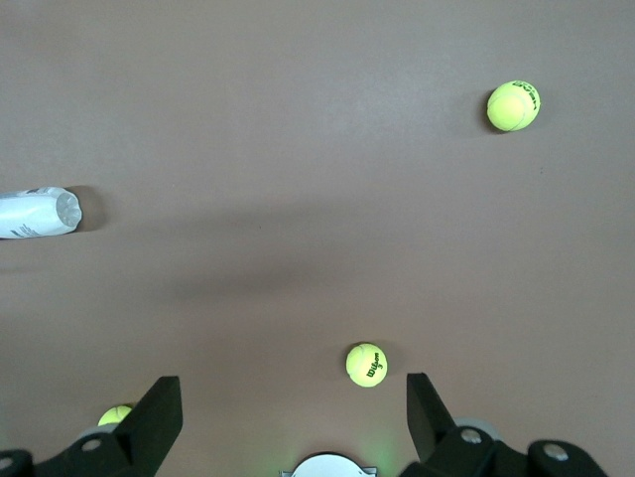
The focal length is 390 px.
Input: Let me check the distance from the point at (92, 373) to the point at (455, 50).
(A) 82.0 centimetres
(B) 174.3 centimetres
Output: (A)
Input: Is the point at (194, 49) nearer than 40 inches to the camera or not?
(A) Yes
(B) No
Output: (A)
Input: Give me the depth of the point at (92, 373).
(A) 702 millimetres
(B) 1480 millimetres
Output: (A)
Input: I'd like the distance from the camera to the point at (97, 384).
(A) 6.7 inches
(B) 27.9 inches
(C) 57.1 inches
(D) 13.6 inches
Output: (B)
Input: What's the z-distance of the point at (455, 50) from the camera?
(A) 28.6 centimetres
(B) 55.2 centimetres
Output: (B)
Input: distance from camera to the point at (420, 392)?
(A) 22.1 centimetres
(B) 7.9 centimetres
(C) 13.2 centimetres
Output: (C)
